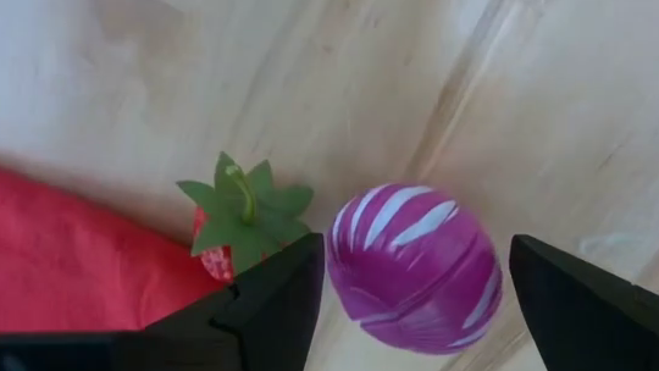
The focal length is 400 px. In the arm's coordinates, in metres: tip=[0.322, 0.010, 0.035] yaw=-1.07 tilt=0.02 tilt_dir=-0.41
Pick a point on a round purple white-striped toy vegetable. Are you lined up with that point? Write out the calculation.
Round purple white-striped toy vegetable: pixel (410, 266)
Going straight down, the gripper lands at: (419, 250)
Gap right in the image ≈ -0.002 m
Gap up in the image ≈ -0.002 m
Image right, in the arm's axes = (cos(yaw), sin(yaw)) = (cos(-1.07), sin(-1.07)) = (0.480, -0.877)
Image up, in the arm's axes = (-sin(yaw), cos(yaw)) = (0.877, 0.480)
Move = gap right · image right + gap up · image up = -0.002 · (0.480, -0.877) + (-0.002) · (0.877, 0.480) = (-0.003, 0.001) m
Target = tip + move = (0.322, 0.010) + (-0.003, 0.001) = (0.319, 0.011) m
Distance to move = √((-0.003)² + 0.001²) = 0.003 m
Lined up (within 0.02 m)? 0.003 < 0.02, so yes
